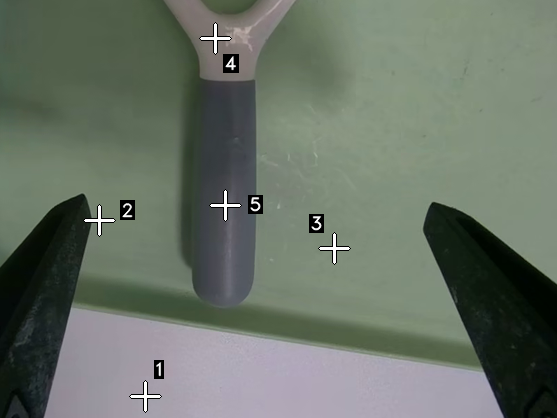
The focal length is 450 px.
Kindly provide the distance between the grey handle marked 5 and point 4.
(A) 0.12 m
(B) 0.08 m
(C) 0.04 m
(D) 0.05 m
D

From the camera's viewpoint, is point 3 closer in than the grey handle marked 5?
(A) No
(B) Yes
A

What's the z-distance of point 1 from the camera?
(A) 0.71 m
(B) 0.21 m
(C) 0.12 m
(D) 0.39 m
B

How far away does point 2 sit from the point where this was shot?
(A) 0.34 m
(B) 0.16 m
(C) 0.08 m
B

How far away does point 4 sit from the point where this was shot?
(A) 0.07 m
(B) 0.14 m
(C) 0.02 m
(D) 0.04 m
B

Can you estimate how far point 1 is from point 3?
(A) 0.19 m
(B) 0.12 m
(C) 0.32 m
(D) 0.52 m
B

